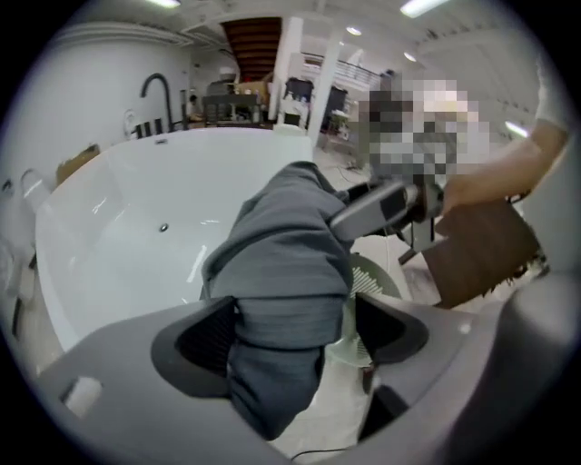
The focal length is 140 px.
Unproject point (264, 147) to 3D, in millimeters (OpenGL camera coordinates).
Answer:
(-111, 314, -459)

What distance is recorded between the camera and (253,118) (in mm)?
2091

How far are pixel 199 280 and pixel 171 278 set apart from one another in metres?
0.142

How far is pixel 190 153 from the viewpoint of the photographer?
47.2cm

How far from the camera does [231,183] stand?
0.538 m

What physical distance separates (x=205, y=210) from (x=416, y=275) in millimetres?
1420

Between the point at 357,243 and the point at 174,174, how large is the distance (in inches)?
45.59

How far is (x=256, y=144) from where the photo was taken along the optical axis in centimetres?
45.8

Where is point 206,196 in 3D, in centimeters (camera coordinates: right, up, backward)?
(-41.8, 16.6, -57.6)

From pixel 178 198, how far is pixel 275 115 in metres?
2.651

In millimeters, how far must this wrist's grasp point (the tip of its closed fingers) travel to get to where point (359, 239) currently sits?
952

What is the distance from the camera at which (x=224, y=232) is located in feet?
2.102

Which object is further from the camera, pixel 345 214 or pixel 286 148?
pixel 286 148

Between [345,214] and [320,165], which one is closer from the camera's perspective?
[345,214]

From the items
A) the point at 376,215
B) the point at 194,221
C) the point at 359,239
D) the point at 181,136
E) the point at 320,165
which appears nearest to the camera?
the point at 376,215

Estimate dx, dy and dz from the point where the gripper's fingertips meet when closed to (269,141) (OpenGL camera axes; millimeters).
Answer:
(-101, 386, -337)

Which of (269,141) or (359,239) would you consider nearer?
(269,141)

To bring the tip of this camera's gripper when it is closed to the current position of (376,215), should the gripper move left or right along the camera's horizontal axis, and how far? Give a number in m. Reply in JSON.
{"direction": "right", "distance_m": 0.071}

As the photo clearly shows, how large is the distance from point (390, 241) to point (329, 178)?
38.57 inches

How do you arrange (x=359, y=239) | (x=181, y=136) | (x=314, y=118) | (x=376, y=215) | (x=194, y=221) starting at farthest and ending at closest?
1. (x=314, y=118)
2. (x=359, y=239)
3. (x=194, y=221)
4. (x=181, y=136)
5. (x=376, y=215)

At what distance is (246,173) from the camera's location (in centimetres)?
51.2

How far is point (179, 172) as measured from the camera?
0.512 meters

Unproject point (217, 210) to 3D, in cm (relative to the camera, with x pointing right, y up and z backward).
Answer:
(-37.2, 10.3, -60.8)

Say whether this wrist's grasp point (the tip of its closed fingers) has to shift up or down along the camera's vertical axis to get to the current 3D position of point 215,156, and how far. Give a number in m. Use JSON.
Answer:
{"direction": "up", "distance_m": 0.367}

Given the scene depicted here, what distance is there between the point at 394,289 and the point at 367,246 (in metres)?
0.555

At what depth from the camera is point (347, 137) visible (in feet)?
6.153

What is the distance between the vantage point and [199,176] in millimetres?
528
